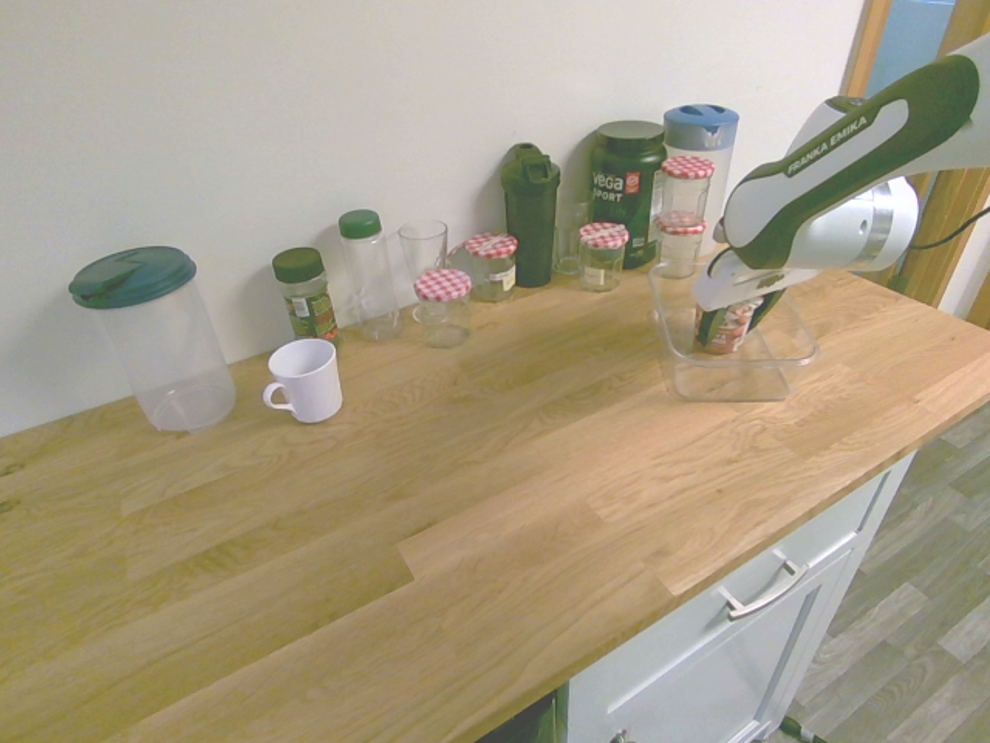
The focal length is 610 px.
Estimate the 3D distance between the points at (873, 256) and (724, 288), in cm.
17.4
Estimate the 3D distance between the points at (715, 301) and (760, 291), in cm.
7.6
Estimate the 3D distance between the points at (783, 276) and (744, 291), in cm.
5.9
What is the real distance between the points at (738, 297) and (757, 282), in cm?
2.8
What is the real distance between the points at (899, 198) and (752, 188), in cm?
13.2
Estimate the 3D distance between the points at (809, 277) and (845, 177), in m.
0.359
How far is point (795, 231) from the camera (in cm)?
54.3
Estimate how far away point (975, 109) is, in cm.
39.3
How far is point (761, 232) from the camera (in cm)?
55.9
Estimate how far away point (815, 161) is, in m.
0.499
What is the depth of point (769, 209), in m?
0.549
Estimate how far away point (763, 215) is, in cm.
55.5
